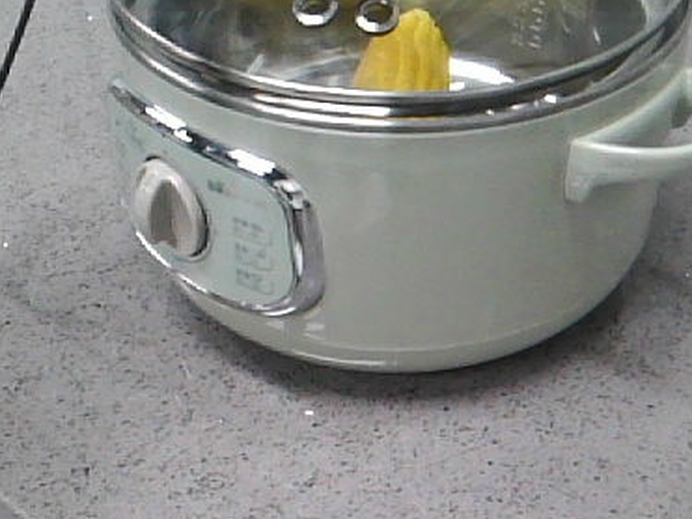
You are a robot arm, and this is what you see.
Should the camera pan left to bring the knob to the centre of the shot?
yes
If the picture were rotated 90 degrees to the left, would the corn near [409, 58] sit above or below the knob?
above
